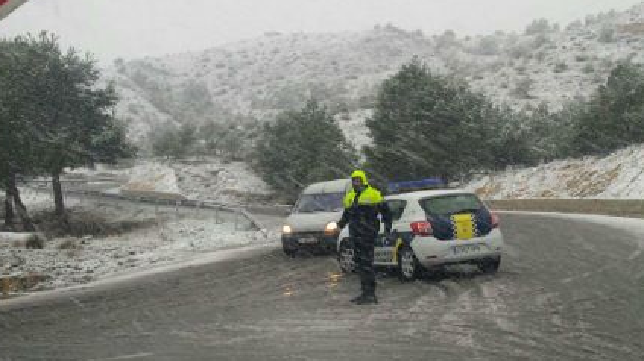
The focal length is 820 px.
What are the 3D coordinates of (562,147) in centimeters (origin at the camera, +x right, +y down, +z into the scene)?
(1443, -196, 4838)

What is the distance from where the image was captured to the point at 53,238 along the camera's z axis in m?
37.8

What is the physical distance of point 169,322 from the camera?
34.8 feet

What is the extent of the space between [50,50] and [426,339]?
1501 inches

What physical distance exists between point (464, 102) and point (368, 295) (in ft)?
135

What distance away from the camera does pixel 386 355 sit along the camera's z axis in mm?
7684

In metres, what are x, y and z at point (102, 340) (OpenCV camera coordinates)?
(-2.48, 1.81, 9.33)

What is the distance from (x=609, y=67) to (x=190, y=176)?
38.7 m

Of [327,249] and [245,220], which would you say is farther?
[245,220]

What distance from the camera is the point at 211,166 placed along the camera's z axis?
72.7 m

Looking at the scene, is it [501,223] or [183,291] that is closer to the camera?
[183,291]

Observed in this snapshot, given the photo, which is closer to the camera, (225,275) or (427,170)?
(225,275)

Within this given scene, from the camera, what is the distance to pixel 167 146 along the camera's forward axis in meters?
77.1

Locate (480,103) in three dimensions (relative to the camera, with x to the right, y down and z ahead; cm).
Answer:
(1025, -495, 5231)

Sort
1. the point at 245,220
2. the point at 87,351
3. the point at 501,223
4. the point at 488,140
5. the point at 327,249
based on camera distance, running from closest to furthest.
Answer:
1. the point at 87,351
2. the point at 327,249
3. the point at 501,223
4. the point at 245,220
5. the point at 488,140

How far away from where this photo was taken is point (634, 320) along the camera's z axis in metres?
9.01

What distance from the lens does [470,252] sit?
13869mm

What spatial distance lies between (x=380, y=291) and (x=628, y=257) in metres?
6.10

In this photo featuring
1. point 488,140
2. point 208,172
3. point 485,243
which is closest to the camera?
point 485,243

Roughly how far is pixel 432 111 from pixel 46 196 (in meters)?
29.2

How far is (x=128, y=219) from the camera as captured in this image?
4542cm

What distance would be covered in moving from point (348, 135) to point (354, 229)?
59.6 m

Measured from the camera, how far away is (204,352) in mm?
8235
